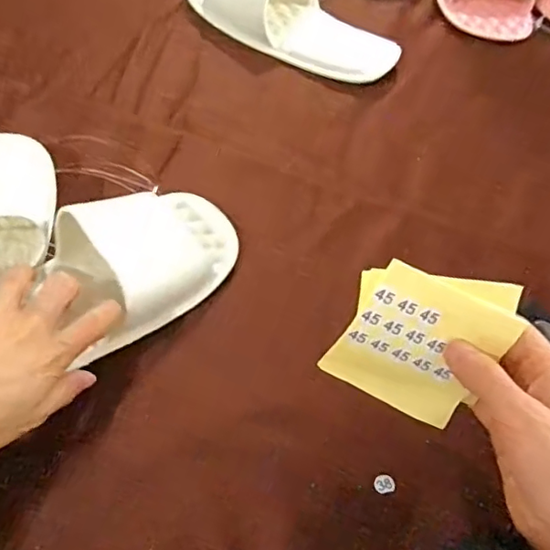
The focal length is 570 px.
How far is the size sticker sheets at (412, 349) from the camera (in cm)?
32.5
